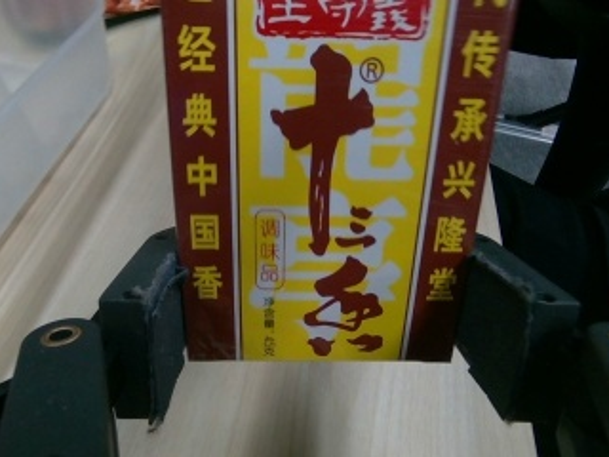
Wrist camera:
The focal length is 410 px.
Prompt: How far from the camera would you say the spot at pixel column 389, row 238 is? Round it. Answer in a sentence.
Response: The z-distance from the camera to the spot at pixel column 389, row 238 is 8cm.

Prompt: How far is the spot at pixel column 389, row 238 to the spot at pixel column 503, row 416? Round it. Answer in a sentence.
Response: Between the spot at pixel column 389, row 238 and the spot at pixel column 503, row 416, the distance is 4cm.

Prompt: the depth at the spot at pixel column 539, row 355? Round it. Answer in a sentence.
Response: From the lens, the spot at pixel column 539, row 355 is about 7cm away.

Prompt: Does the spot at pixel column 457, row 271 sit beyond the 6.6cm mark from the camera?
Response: Yes

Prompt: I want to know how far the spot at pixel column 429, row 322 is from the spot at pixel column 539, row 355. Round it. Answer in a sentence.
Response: distance from the spot at pixel column 429, row 322 to the spot at pixel column 539, row 355 is roughly 2cm

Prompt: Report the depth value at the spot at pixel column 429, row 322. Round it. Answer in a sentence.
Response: From where the picture was taken, the spot at pixel column 429, row 322 is about 9cm away.

